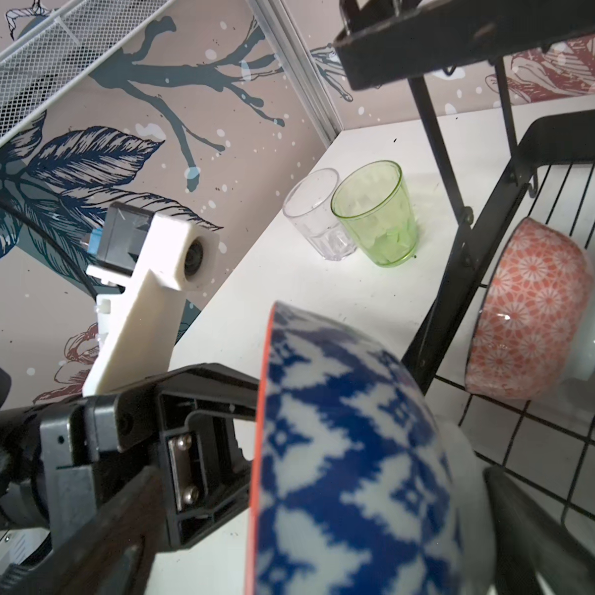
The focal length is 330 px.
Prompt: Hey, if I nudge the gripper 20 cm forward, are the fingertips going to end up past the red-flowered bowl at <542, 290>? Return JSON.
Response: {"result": true}

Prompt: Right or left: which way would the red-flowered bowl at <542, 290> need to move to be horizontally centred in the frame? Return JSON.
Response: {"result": "left"}

